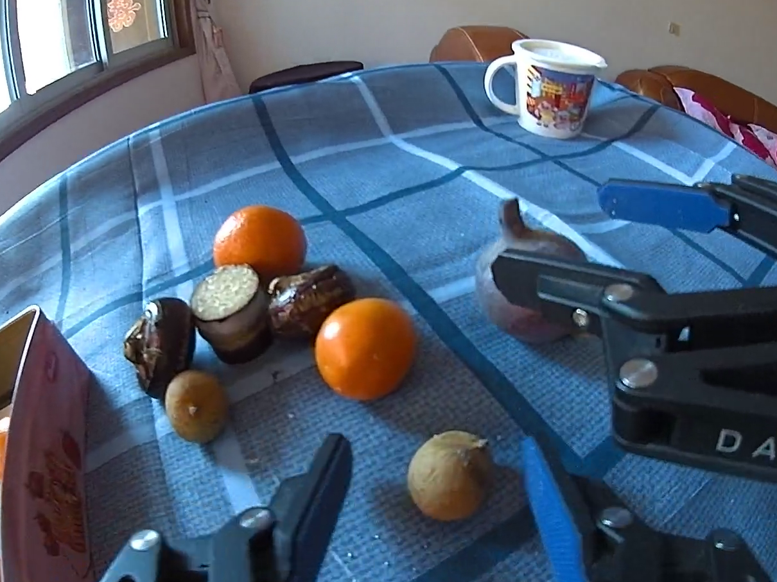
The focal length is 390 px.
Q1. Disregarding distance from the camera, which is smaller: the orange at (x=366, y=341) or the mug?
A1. The orange.

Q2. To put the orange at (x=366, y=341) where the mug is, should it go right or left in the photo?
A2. Right.

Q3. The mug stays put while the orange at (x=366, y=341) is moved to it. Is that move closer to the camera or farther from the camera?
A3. Farther.

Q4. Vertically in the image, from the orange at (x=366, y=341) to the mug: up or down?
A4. Up.

